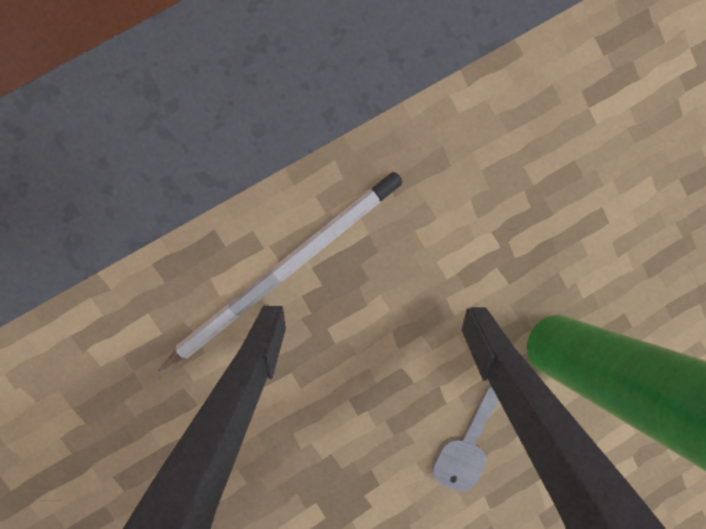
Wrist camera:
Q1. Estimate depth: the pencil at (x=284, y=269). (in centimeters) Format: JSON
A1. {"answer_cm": 13.9}

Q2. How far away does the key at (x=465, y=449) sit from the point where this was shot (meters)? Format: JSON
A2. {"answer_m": 0.159}

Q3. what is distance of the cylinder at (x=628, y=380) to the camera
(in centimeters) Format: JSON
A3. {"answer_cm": 10.8}

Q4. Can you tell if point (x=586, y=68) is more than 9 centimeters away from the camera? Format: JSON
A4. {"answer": true}

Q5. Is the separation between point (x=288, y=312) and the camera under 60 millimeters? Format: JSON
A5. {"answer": false}

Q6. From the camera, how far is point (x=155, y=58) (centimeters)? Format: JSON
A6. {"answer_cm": 13.3}

